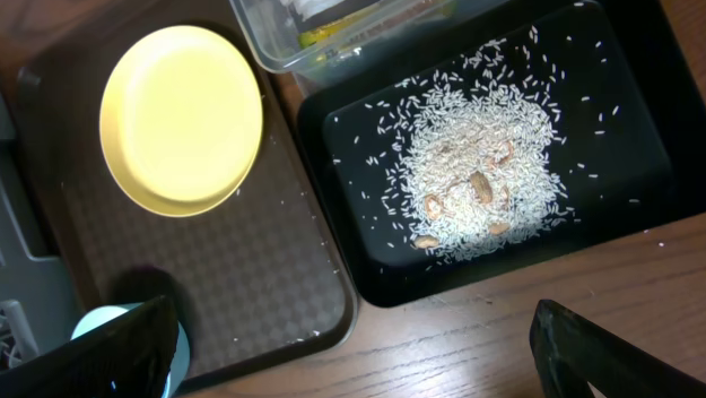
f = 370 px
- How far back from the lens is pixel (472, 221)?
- Around 312 millimeters
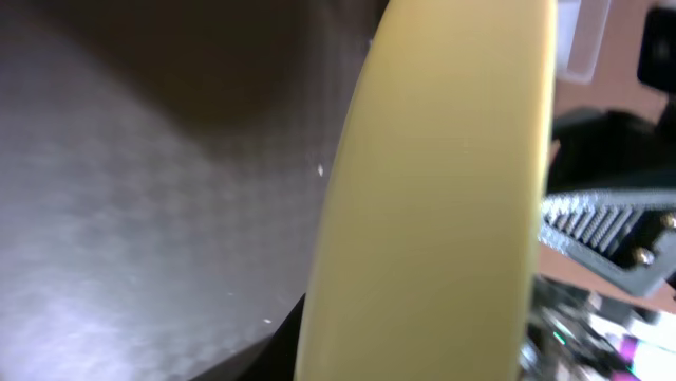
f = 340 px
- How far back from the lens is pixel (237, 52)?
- Around 209 millimeters
